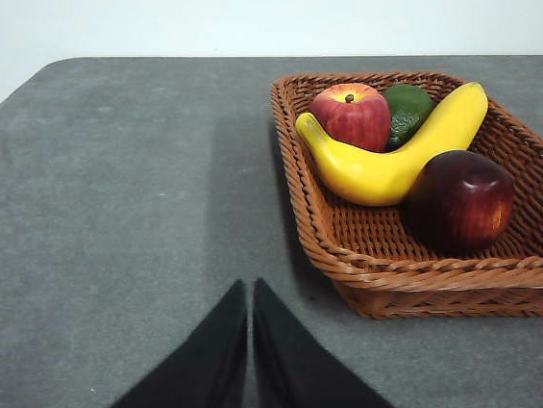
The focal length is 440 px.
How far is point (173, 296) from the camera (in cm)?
27.3
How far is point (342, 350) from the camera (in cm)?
24.1
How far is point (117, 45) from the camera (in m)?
0.676
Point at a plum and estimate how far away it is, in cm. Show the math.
Position in the image: (459, 200)
Endpoints: (433, 248), (488, 159)
Span in the image = sqrt((488 - 433)^2 + (248 - 159)^2) = 105 px
True span ≈ 6.6 cm
Depth = focal length * true span / span in the image = 440 * 6.6 / 105 = 27.7 cm
